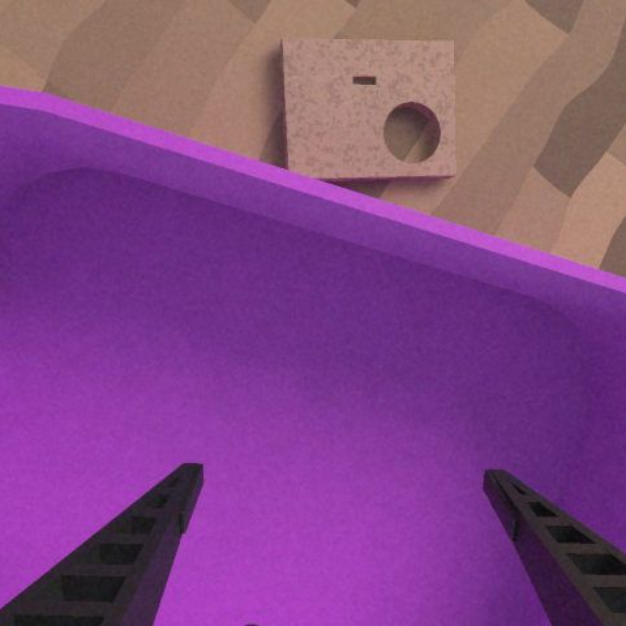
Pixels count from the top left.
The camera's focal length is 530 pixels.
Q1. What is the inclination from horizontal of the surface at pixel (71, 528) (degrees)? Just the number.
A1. 0

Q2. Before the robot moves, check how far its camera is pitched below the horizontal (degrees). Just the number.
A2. 79

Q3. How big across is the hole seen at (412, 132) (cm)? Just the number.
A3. 3.3

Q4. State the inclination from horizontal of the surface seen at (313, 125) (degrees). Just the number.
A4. 0

